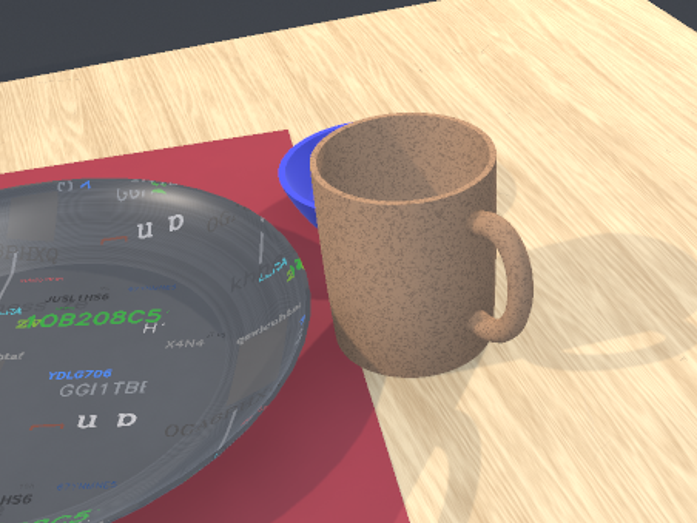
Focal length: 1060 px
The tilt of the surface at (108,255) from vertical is 63°.
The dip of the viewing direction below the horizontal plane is 35°.
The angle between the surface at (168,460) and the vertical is 63°.
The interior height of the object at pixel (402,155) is 8.3 centimetres.
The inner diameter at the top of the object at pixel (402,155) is 6.9 centimetres.
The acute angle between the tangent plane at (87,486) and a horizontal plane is 0°.
